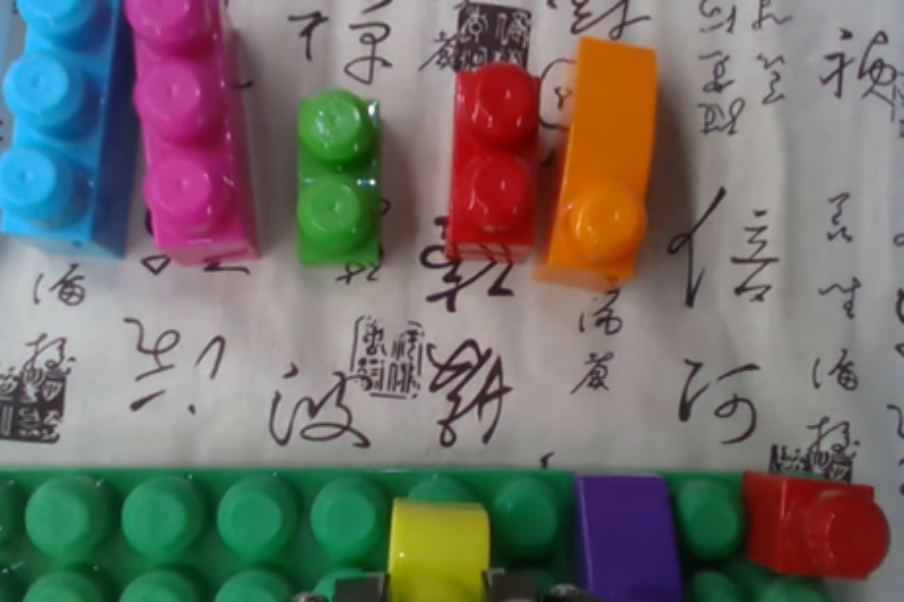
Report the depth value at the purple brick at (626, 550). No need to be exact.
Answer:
I'd say 30 centimeters.
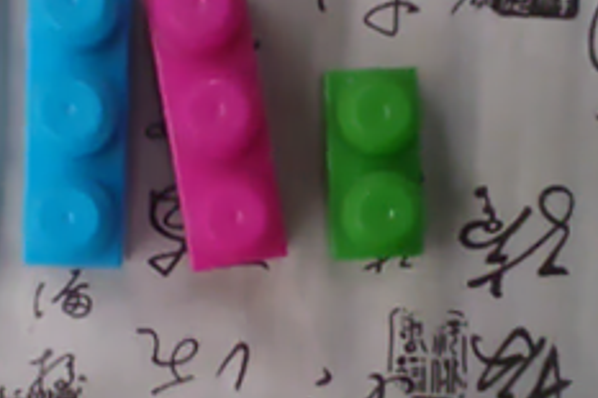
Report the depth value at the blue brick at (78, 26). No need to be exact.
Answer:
I'd say 33 centimeters.
